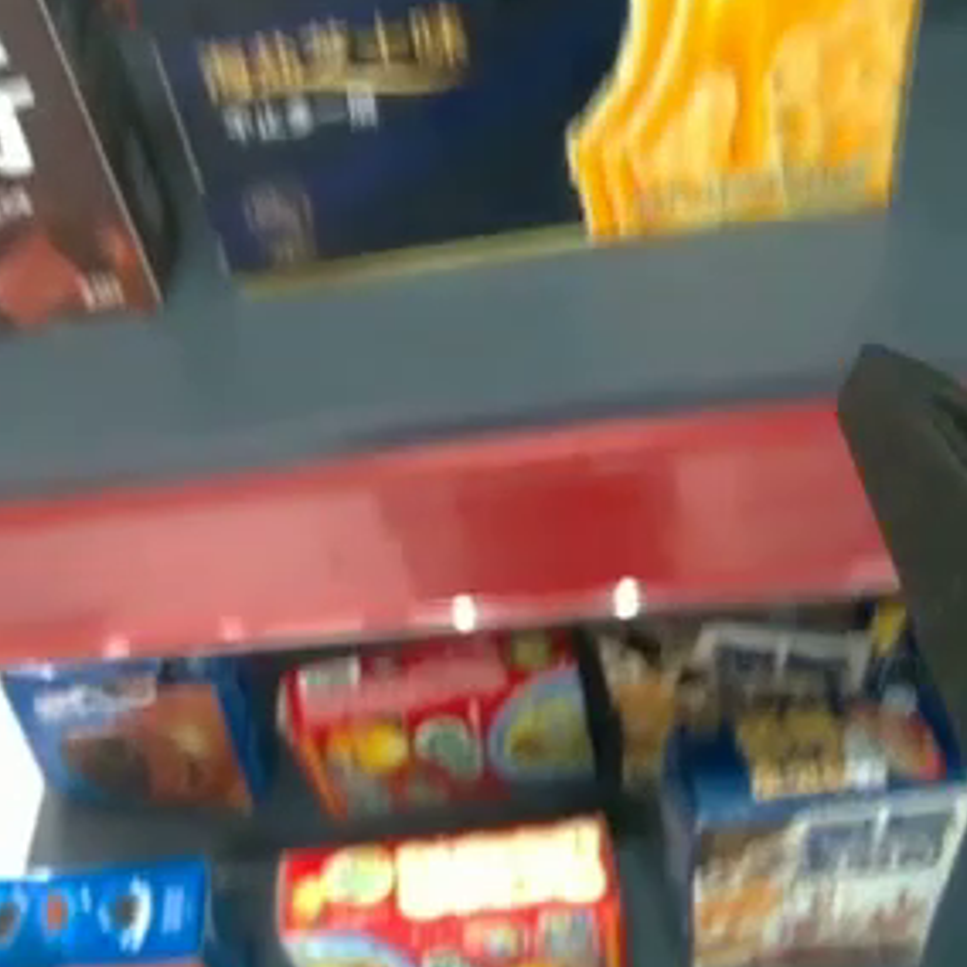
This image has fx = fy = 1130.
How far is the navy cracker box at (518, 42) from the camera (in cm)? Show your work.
Real span ≈ 15.7 cm
Edge pixels: (158, 42), (907, 42)
Span in the image = 907 - 158 = 749 px
Distance = focal length · real span / span in the image = 1130 · 15.7 / 749 = 23.7 cm
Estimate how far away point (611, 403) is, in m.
0.231
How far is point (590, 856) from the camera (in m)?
0.488
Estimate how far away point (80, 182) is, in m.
0.257
